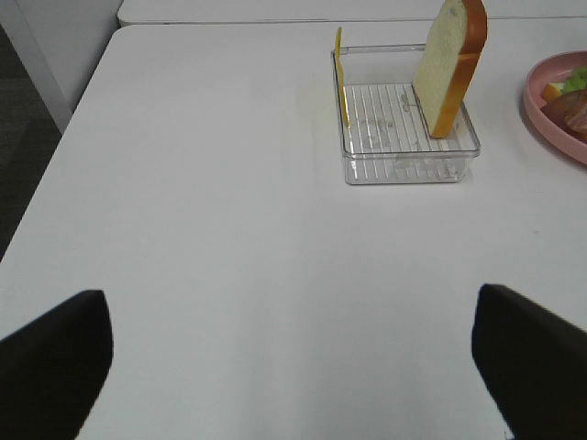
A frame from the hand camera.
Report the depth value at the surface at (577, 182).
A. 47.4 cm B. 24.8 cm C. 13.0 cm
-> A.
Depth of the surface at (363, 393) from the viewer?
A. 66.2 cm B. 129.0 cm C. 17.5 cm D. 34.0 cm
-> D.
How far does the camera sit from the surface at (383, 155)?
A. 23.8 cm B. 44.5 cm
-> B.
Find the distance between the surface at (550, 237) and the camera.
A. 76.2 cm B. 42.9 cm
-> B.
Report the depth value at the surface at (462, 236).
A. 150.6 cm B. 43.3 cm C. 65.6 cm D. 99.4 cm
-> B.
